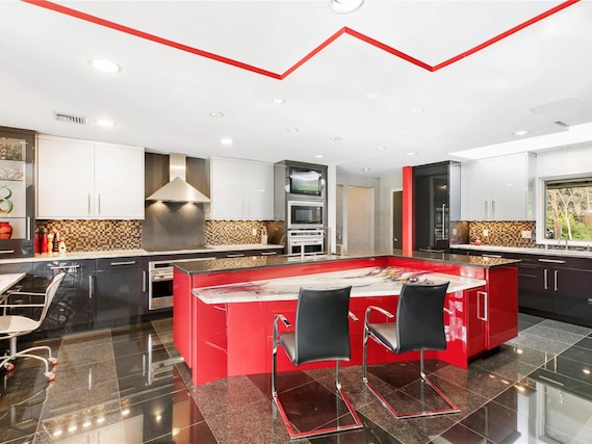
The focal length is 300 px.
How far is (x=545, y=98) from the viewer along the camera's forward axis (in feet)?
9.05

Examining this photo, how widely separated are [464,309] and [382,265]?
0.95m

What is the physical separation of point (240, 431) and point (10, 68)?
3.00 metres

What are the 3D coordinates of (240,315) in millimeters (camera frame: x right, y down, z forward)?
(-475, 806, 2613)

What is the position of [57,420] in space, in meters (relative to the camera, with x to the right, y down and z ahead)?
(-1.64, 1.37, 2.07)

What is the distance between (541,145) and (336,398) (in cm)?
486

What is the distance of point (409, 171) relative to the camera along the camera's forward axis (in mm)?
6209

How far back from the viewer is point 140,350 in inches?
127

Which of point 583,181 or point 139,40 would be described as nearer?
point 139,40

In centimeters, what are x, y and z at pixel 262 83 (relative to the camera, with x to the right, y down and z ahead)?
(-27, -111, 245)

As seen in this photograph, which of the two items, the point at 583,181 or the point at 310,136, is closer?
the point at 310,136

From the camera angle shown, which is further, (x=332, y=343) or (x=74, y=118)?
(x=74, y=118)

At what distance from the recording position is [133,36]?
181 cm

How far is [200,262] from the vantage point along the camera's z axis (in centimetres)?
304

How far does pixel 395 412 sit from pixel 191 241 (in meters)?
4.01

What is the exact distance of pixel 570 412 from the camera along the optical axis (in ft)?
7.28

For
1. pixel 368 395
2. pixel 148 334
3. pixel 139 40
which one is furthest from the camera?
pixel 148 334

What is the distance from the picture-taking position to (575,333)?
3848mm

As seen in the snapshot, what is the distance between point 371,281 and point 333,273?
1.53ft

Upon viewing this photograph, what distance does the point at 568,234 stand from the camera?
4.81m

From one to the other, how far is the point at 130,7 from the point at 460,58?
2059mm

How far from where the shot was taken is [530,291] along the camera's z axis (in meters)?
4.55

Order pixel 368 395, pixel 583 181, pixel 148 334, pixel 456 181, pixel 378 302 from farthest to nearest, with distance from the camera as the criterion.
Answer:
pixel 456 181 → pixel 583 181 → pixel 148 334 → pixel 378 302 → pixel 368 395
